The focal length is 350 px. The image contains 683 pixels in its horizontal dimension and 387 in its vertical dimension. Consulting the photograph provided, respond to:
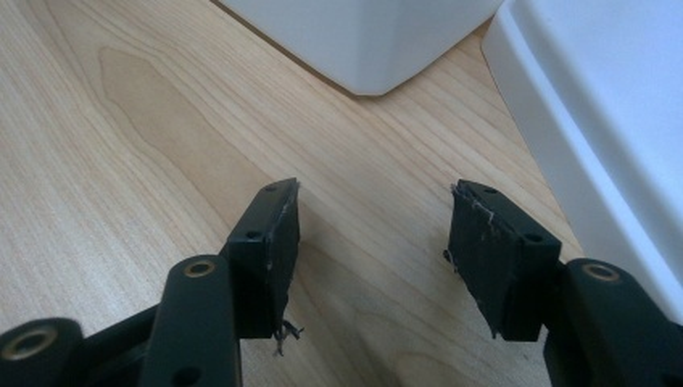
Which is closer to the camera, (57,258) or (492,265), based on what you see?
(492,265)

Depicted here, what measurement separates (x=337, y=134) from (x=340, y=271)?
0.052m

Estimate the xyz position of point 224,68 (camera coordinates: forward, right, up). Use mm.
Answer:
(149, -50, 53)

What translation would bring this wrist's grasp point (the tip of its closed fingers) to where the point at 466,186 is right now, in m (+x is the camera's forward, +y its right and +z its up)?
(-0.023, 0.023, 0.008)

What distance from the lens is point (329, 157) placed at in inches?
4.98

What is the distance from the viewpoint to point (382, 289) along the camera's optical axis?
10.3 cm

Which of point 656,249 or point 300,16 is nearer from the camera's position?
point 656,249

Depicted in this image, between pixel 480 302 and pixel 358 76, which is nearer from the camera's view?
pixel 480 302

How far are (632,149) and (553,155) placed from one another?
0.076 ft

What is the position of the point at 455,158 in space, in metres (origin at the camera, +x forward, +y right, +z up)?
(0.126, 0.041, 0.012)

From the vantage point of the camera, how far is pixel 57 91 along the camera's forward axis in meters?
0.143

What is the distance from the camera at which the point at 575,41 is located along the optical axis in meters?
0.115

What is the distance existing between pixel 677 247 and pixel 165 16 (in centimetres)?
21.0

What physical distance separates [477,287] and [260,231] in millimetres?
53

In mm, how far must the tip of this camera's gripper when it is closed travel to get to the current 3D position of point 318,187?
20

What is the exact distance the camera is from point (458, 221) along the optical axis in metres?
0.091

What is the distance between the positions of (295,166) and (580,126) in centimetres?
9.3

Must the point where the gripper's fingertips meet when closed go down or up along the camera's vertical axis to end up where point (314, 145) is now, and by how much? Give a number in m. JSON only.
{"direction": "up", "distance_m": 0.024}

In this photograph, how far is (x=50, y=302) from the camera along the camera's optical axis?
0.334 ft

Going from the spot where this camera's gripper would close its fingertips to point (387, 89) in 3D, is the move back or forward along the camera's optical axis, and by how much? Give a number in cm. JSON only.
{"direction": "forward", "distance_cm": 1.9}

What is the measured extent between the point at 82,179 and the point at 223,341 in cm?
10.5

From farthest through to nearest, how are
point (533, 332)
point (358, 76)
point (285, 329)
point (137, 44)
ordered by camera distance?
point (137, 44), point (358, 76), point (285, 329), point (533, 332)

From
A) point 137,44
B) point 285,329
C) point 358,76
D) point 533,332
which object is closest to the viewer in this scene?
point 533,332

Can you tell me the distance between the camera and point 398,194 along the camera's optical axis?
0.119 meters

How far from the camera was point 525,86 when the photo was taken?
0.127 metres

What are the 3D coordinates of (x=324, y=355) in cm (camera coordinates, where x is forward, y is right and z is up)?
(9.5, -0.4, -4.4)

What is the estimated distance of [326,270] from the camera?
4.18 inches
